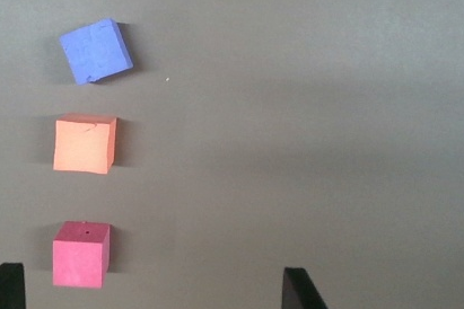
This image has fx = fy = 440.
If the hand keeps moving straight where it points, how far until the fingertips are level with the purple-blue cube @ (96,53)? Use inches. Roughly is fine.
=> Approx. 13 in.
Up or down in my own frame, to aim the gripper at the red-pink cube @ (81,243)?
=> Down.
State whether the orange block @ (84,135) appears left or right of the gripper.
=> Left.
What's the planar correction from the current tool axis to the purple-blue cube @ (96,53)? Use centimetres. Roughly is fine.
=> 9 cm to the left, 11 cm up.
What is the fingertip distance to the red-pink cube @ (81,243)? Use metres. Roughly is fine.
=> Approx. 0.38 m.
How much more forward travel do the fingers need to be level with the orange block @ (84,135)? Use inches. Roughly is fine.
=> Approx. 13 in.
